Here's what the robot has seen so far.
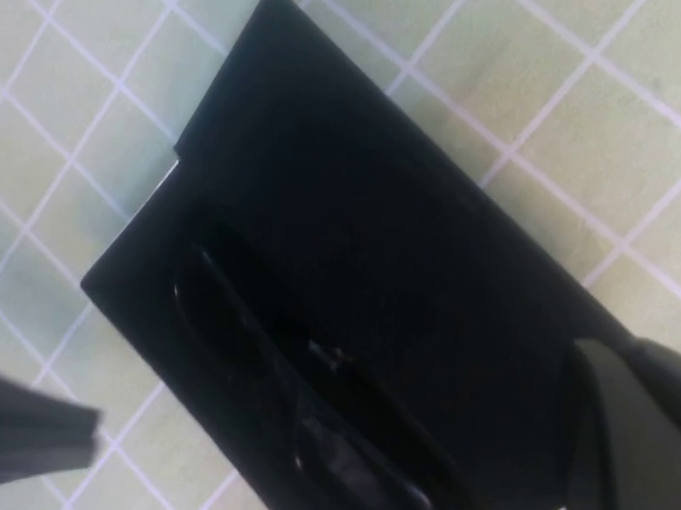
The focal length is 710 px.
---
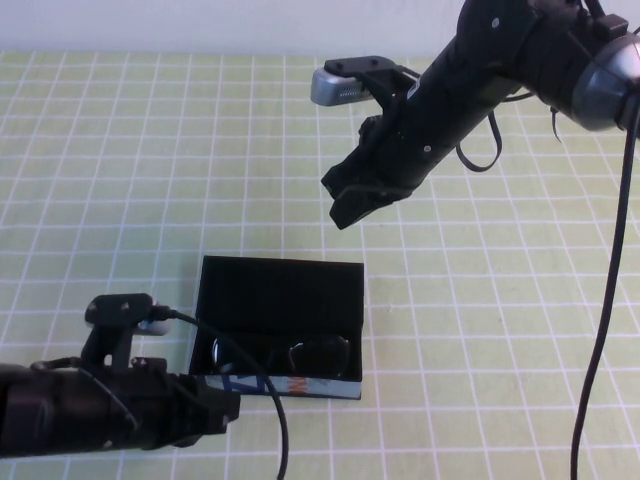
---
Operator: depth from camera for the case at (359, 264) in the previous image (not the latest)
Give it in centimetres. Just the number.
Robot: 22.9
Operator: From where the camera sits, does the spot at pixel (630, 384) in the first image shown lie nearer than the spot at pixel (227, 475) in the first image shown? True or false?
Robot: true
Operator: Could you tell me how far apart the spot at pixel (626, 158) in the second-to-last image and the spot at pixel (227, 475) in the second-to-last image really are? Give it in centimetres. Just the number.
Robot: 19.9
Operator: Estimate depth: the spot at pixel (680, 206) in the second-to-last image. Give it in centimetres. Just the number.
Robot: 24.0
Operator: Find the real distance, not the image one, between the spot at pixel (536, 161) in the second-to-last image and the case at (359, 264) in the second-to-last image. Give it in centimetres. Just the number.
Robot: 8.1
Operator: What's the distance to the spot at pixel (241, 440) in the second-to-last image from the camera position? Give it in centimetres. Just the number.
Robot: 25.4
